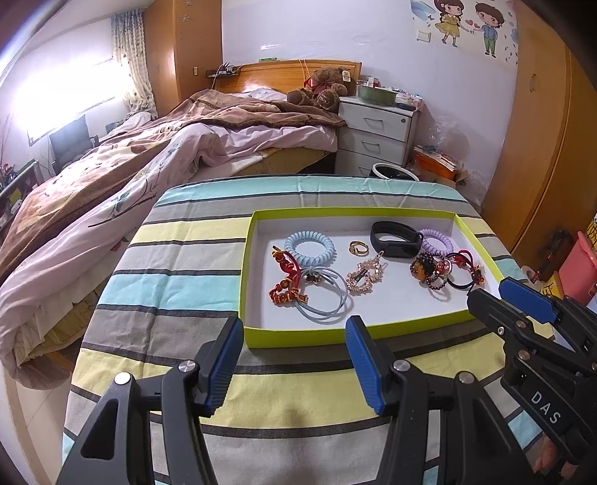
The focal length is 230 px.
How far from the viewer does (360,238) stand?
273mm

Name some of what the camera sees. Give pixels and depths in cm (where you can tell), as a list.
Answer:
- sparkly hair clip [365,277]: 22.6 cm
- shallow lime-green tray [299,338]: 15.9 cm
- blue coil hair tie [309,246]
- striped cloth [179,284]: 21.7 cm
- red knotted bracelet [287,282]
- bed [130,160]: 64.2 cm

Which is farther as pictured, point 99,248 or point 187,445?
point 99,248

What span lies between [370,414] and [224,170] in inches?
30.56

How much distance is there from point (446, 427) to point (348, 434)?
103mm

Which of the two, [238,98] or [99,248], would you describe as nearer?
[99,248]

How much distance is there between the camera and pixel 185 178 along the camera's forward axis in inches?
24.40

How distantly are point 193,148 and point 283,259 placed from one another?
0.56 meters

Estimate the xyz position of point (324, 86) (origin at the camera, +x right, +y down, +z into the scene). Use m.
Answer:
(0.158, -0.967, 1.188)

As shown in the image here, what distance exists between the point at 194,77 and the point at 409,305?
2.48m

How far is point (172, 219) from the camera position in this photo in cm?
30.8

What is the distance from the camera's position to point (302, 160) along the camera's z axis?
3.508ft

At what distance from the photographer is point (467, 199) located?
131.0cm

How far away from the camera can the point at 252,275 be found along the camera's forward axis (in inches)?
8.73

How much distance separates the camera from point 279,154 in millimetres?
922

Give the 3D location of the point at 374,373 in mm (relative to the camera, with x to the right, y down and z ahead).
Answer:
(28, 47, 70)

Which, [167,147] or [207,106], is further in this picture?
[207,106]

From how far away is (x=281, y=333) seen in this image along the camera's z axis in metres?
0.15
